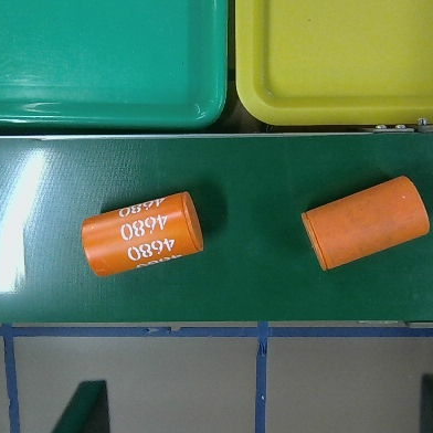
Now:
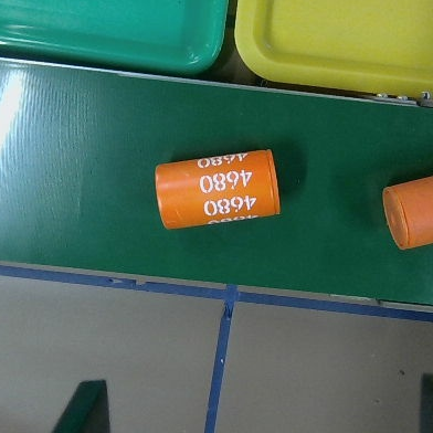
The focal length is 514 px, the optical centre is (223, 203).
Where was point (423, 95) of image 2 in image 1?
[420, 122]
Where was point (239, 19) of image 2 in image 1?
[238, 72]
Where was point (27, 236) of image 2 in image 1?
[65, 297]
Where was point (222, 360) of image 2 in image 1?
[263, 397]
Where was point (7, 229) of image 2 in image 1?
[46, 292]
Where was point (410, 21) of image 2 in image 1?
[399, 53]
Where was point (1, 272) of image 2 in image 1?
[43, 333]
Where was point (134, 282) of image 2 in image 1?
[169, 329]
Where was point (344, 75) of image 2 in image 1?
[343, 111]
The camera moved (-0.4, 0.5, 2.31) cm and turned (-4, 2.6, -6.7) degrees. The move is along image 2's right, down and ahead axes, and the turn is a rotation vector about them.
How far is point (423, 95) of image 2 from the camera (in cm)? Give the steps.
Match in image 1: (420, 122)
Lens distortion: small
With the camera's turn undone = (420, 122) rotated by (4, -2.6, 6.7) degrees = (406, 109)
Disparity in x = 406 − 423 = -17 px
Pixels from centre = 406 − 223 = 183 px
Depth = (focal length × move right − pixels from centre × move ahead) ÷ disparity = (514 × (-0.4) − 183 × 2.31) ÷ (-17) = (-205.6 − 422.73) ÷ (-17) = -628.33 ÷ (-17) = 37.0 cm
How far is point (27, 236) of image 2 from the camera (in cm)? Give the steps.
Match in image 1: (65, 297)
Lens distortion: small
With the camera's turn undone = (65, 297) rotated by (4, -2.6, 6.7) degrees = (33, 241)
Disparity in x = 33 − 27 = 6 px, too small to triangulate
Depth by eye ≈ 38.8 cm
